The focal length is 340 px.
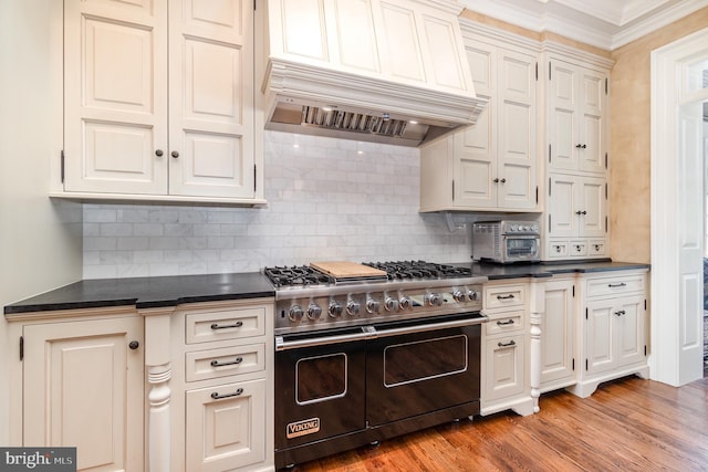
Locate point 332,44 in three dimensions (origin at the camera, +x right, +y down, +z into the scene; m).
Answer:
(-0.11, -1.02, 1.81)

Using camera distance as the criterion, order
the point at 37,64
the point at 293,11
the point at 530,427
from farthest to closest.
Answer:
the point at 530,427 > the point at 293,11 > the point at 37,64

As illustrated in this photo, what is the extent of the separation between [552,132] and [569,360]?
5.91 feet

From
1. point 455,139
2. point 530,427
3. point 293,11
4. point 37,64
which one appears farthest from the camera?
point 455,139

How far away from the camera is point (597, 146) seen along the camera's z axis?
3051 mm

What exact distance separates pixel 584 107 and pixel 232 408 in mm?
3502

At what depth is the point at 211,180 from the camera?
183 centimetres

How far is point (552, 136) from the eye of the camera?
110 inches

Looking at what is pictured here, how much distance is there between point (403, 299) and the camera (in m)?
1.88

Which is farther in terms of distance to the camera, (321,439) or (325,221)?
(325,221)

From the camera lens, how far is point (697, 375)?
2.78m

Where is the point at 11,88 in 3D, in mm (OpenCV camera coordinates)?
(-1305, -561, 1298)

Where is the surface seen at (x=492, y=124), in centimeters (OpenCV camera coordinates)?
(106, -85, 260)

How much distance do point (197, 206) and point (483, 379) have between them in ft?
6.88

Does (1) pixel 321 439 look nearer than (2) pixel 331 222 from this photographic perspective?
Yes

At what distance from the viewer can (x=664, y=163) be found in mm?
2738

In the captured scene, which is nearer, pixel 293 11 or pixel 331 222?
pixel 293 11

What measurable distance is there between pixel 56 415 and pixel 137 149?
120 centimetres

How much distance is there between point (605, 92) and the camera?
3096 millimetres

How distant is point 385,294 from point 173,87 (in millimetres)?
1544

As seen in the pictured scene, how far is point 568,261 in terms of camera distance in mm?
2910

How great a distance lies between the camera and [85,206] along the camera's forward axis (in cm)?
191

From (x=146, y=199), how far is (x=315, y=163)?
1100 mm
